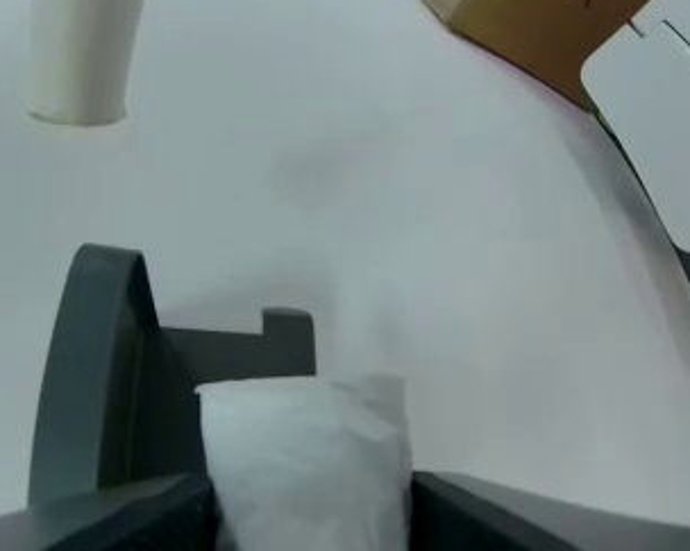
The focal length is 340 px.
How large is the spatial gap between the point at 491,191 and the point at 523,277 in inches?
4.13

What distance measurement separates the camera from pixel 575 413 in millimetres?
264

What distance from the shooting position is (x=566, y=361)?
0.287 m

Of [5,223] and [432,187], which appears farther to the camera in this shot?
[432,187]

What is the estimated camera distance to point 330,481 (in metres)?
0.070

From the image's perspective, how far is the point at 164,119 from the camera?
0.255m

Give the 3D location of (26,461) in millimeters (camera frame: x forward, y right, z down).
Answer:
(116, -164, 94)

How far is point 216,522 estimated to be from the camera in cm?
7.1

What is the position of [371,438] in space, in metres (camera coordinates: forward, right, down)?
(0.076, 0.007, 0.039)

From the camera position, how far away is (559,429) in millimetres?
249

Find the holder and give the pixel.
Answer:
(105, 379)

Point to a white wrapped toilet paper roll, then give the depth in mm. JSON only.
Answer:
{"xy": [303, 549], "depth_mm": 66}

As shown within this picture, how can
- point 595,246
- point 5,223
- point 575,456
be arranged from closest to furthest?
point 5,223 → point 575,456 → point 595,246

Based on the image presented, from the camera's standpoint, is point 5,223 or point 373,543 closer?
point 373,543

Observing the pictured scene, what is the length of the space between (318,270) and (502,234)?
205 mm

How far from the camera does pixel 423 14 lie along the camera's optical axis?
591 millimetres

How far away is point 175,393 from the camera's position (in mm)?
161

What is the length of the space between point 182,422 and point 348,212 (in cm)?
19.4

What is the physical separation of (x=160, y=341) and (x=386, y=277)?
0.162 meters
